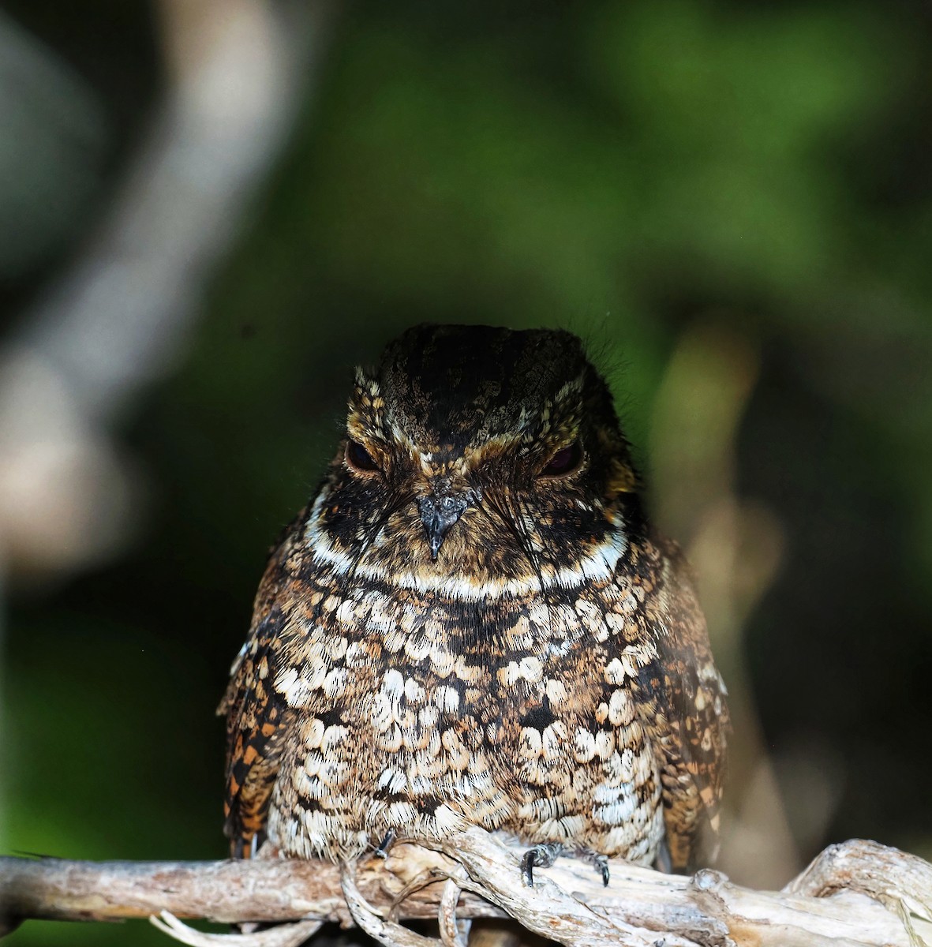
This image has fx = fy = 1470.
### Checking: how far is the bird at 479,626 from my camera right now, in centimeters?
Roughly 27.8 centimeters from the viewpoint.

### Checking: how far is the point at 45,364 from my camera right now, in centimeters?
Roughly 35.2 centimeters from the viewpoint.

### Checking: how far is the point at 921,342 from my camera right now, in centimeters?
Roughly 32.5 centimeters from the viewpoint.

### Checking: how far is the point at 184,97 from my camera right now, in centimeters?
Roughly 33.6 centimeters from the viewpoint.

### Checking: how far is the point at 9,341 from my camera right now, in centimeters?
Roughly 35.4 centimeters from the viewpoint.

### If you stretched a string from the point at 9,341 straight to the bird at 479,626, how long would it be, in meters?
That's roughly 0.150 meters.

